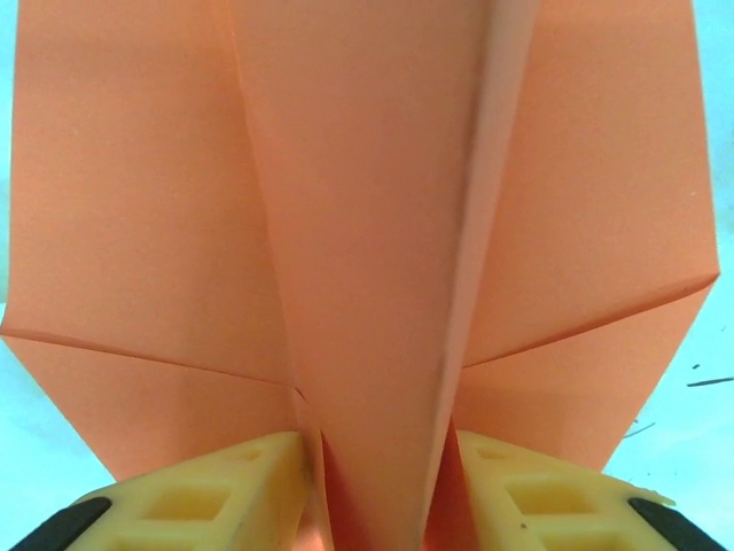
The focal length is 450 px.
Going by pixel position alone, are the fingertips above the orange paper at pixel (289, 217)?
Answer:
no
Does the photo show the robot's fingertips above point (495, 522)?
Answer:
yes
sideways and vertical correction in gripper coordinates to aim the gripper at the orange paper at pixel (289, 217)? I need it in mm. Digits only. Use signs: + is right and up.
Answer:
-14, 48
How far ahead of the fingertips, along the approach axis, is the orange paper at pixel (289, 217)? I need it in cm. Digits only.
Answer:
0.8
